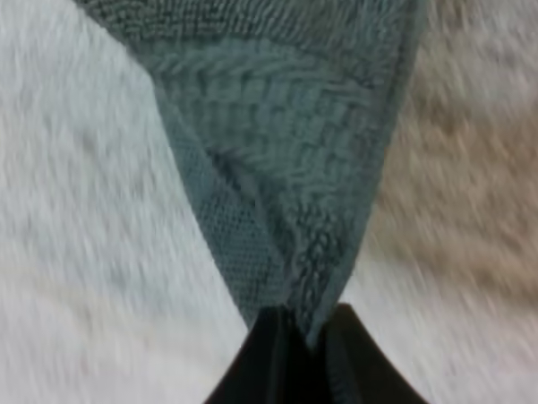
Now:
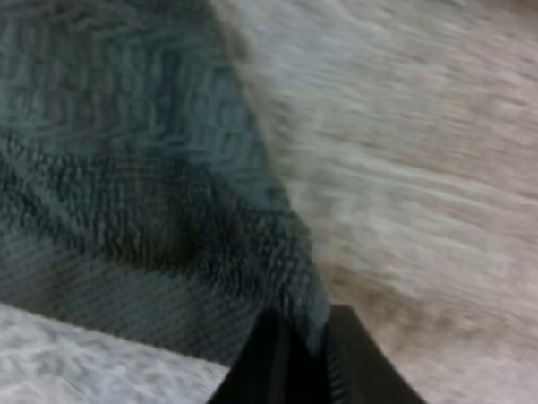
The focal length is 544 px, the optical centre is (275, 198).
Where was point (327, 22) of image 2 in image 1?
out of view
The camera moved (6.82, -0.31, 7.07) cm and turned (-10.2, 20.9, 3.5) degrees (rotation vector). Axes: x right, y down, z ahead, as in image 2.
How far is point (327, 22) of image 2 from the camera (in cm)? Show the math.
Same point in image 1: out of view, so can't triangulate
Depth: about 11.3 cm
